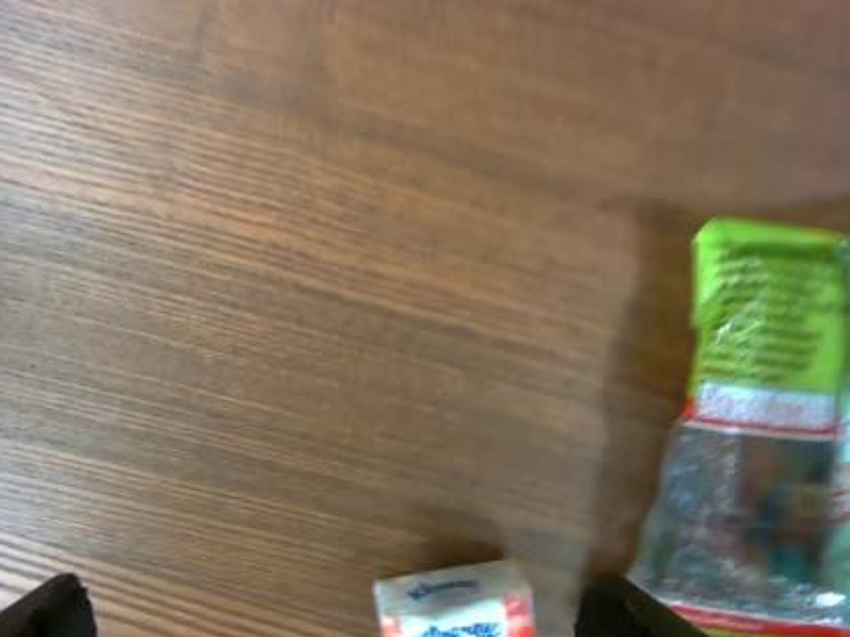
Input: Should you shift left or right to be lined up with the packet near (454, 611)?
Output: right
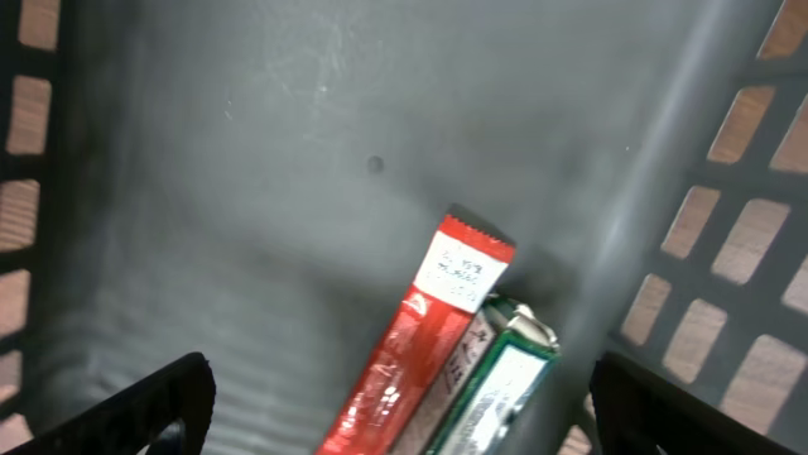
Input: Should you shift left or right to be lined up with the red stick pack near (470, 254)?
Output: right
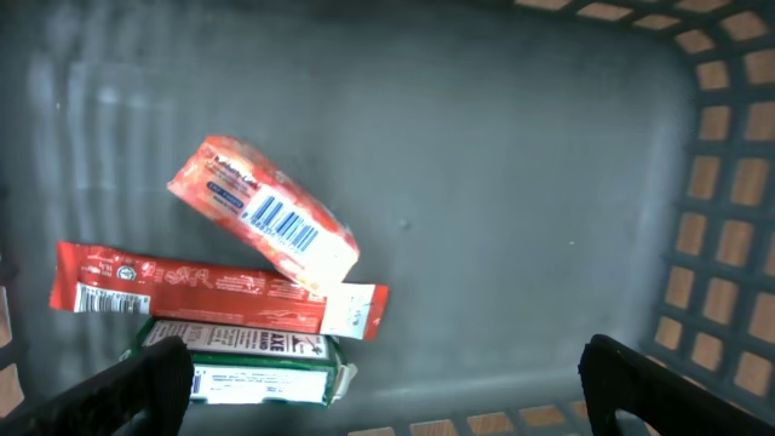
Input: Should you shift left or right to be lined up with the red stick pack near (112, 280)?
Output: left
